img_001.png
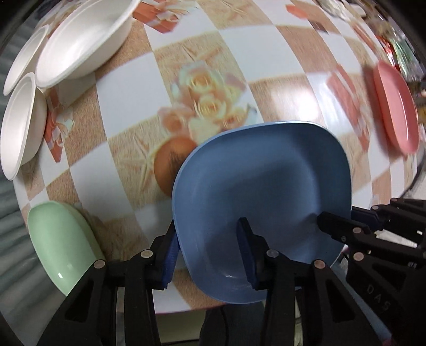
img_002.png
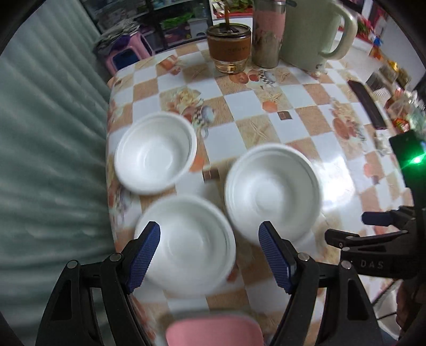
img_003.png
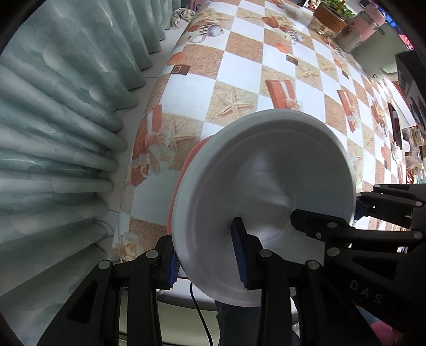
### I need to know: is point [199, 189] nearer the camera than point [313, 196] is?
yes

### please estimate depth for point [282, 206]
12.4 centimetres

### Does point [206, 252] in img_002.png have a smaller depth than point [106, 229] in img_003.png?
yes

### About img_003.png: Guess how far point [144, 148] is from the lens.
18.7 centimetres

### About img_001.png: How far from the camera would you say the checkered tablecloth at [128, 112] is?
9.6 centimetres

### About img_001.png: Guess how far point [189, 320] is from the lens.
58.9 centimetres

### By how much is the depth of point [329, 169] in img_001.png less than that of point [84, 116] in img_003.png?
30.6 centimetres

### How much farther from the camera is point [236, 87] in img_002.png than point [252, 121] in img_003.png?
22.7 centimetres

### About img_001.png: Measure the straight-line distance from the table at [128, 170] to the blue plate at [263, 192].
10.2 centimetres

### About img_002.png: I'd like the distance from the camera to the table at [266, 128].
27.3 centimetres

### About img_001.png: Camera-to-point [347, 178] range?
10.5 centimetres

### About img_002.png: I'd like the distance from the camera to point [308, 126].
26.4 centimetres

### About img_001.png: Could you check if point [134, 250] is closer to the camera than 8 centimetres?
no

